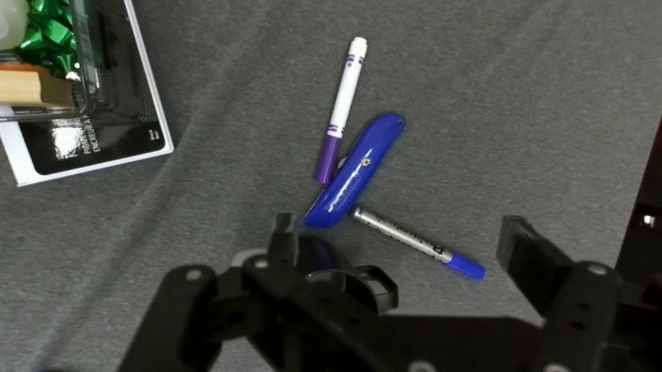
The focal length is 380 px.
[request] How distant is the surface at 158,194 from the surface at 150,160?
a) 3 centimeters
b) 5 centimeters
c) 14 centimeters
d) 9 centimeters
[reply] a
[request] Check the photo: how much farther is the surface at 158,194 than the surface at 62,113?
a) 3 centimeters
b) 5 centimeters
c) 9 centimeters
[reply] b
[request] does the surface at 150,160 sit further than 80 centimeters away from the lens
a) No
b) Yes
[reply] a
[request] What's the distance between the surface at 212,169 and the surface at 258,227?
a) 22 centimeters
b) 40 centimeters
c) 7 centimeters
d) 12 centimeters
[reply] c
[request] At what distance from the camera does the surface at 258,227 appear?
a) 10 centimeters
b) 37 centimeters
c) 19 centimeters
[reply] b
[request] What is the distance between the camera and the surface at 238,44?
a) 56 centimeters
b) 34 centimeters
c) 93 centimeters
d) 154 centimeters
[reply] b
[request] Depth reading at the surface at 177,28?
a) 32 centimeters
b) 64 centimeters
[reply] a
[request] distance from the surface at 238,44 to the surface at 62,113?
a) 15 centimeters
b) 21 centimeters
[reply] a
